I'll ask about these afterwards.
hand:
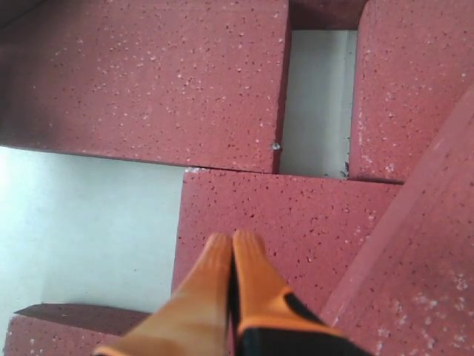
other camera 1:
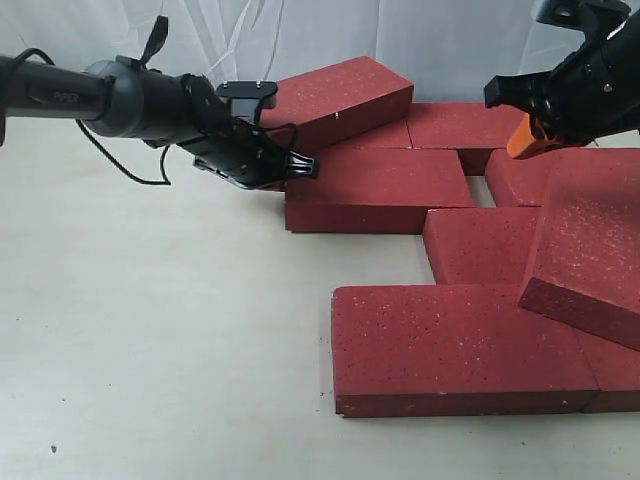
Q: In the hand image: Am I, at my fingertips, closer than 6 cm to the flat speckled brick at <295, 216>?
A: no
